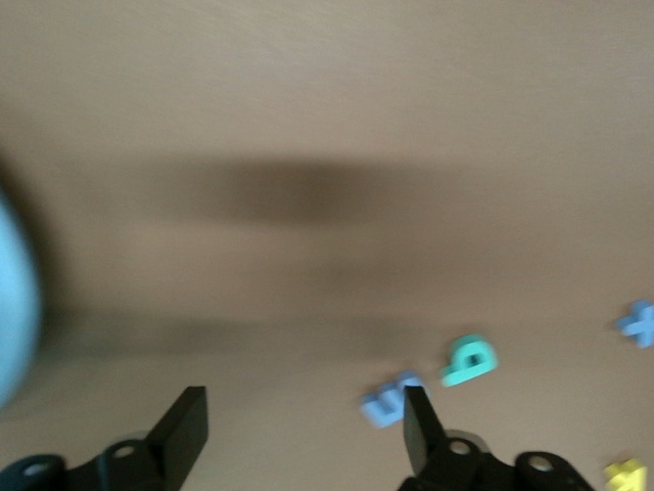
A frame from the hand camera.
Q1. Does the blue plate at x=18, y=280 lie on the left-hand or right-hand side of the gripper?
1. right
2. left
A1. 2.

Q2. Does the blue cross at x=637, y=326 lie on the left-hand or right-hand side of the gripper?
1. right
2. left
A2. 1.

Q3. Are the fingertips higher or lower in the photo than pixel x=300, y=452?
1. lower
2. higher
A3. 2.

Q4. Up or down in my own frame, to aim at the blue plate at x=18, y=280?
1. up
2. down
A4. 1.

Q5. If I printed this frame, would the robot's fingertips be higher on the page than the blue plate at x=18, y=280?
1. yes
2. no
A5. 2.

